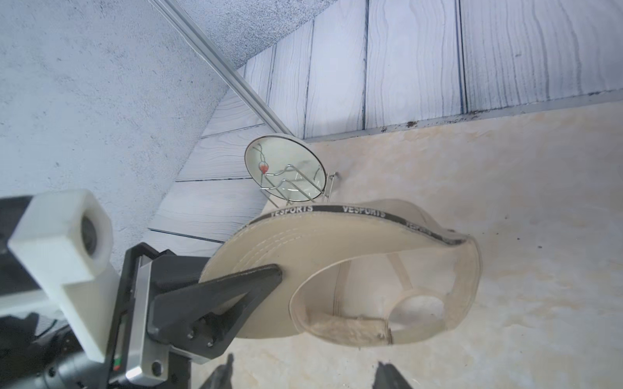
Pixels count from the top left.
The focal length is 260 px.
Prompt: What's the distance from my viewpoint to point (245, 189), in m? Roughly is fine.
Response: 0.76 meters

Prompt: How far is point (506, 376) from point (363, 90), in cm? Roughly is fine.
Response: 49 centimeters

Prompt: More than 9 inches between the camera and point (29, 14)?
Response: yep

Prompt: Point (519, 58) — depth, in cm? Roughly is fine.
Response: 38 centimeters

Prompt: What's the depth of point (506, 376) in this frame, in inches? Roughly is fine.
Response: 10 inches

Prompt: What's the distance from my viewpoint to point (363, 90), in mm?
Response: 563 millimeters

